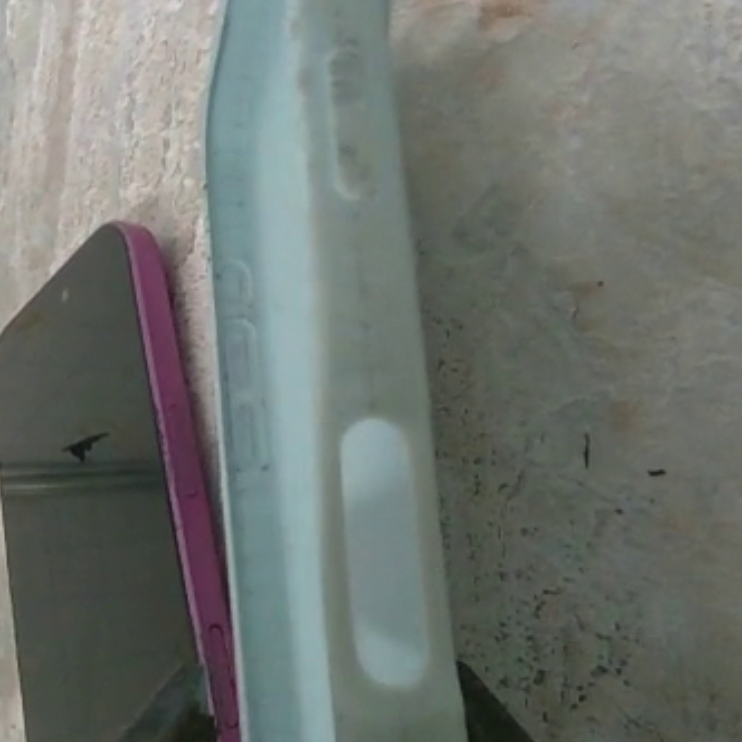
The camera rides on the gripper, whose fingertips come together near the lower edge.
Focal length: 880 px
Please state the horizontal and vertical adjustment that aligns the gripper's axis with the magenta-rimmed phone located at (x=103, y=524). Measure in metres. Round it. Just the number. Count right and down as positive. [-0.04, 0.03]
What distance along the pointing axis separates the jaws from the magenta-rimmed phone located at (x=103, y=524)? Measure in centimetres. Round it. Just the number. 7
